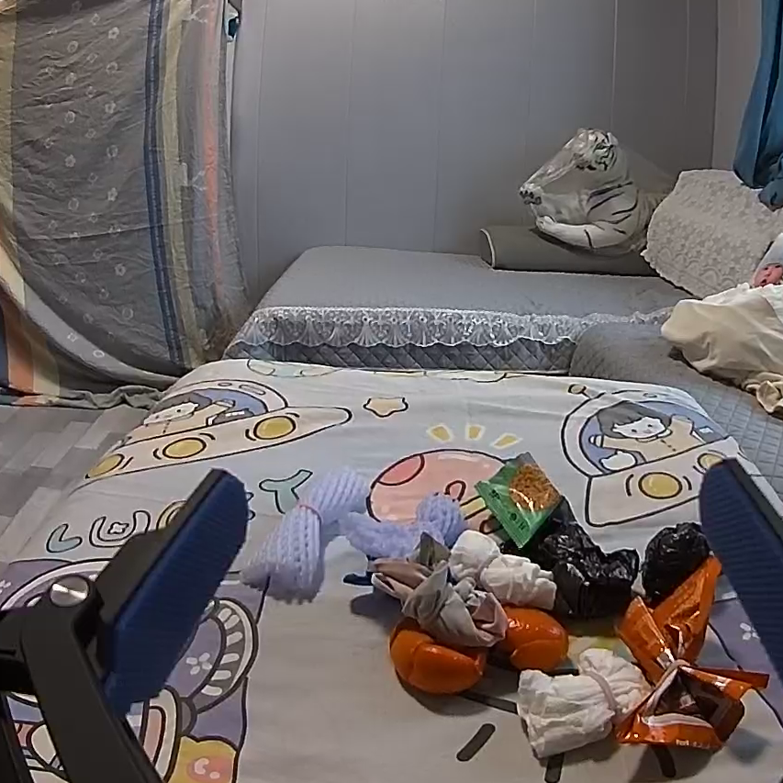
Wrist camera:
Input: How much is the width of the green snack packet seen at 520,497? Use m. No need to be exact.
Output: approx. 0.06 m
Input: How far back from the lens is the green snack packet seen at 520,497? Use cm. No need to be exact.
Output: approx. 46 cm
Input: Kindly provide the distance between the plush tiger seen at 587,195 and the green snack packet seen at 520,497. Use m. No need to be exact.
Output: approx. 2.04 m
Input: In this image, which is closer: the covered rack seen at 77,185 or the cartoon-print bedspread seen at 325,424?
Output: the cartoon-print bedspread
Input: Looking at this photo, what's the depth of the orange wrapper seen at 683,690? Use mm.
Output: approx. 257 mm
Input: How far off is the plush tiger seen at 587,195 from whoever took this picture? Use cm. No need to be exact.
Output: approx. 234 cm
